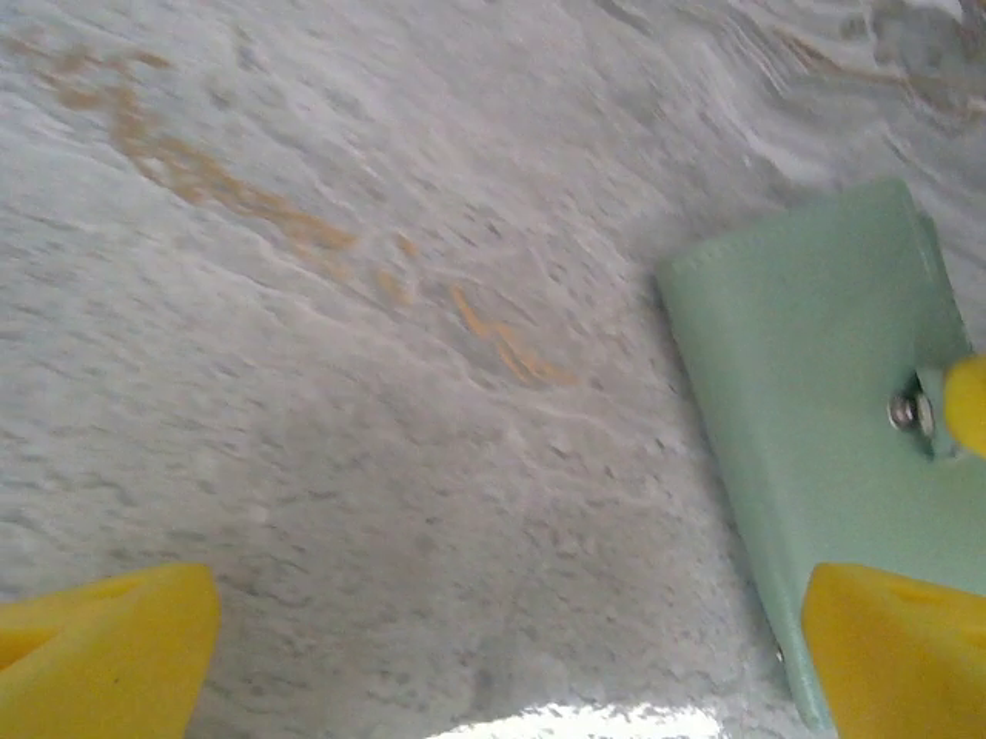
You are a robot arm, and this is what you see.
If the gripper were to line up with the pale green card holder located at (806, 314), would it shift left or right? right
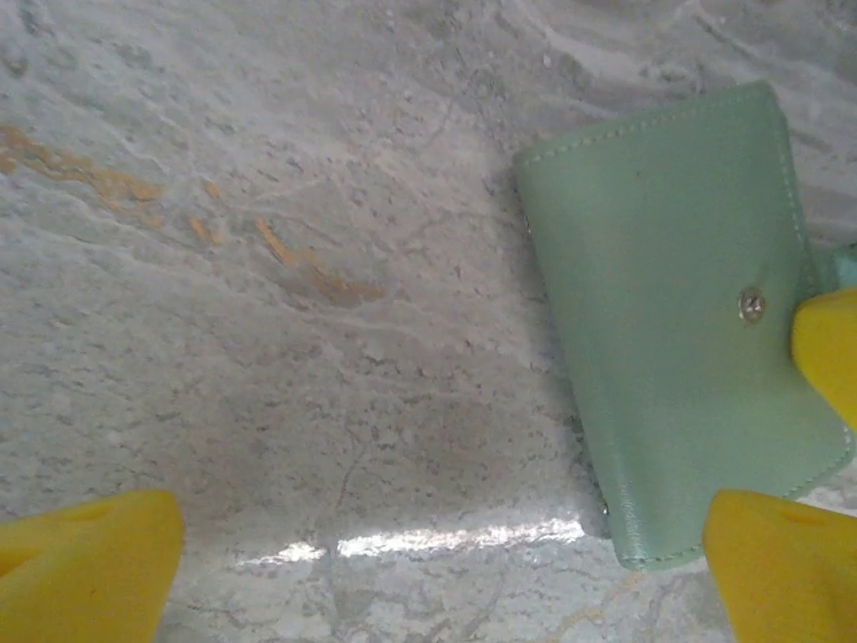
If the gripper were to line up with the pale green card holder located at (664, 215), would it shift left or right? right
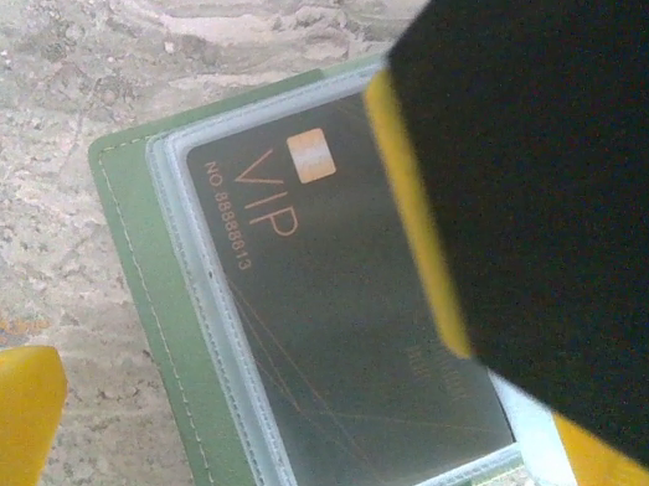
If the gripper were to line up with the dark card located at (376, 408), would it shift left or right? right
